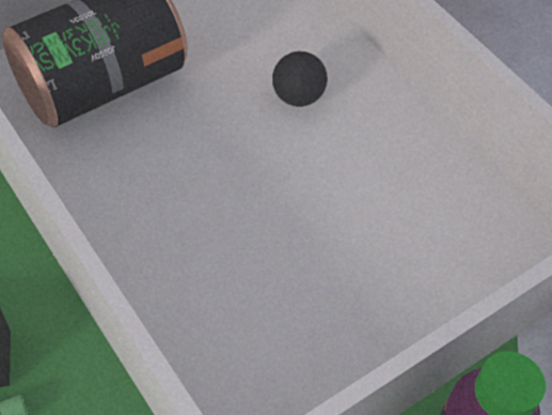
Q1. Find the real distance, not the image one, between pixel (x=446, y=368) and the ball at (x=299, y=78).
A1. 22.6cm.

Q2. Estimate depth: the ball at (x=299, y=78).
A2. 62.8cm.

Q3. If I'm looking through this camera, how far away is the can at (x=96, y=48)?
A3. 59.4cm.

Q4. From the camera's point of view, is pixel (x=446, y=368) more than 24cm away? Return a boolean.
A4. True

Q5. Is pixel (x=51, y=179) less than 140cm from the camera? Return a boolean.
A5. True

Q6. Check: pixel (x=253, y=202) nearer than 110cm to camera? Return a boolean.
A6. True

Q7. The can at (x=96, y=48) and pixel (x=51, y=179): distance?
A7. 9.4cm.

